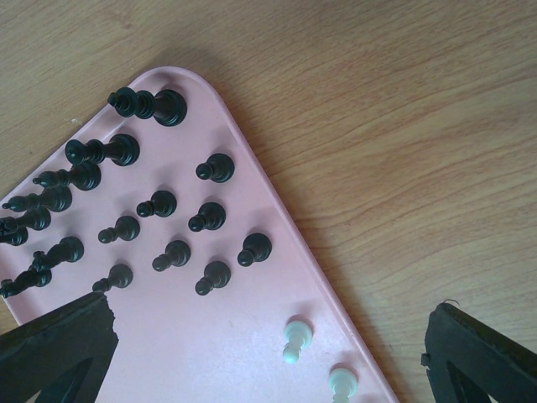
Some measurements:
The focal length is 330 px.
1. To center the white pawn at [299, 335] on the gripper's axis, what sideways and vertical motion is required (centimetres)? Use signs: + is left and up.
-1.4, -7.0
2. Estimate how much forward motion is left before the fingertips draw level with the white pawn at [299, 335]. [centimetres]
5.7
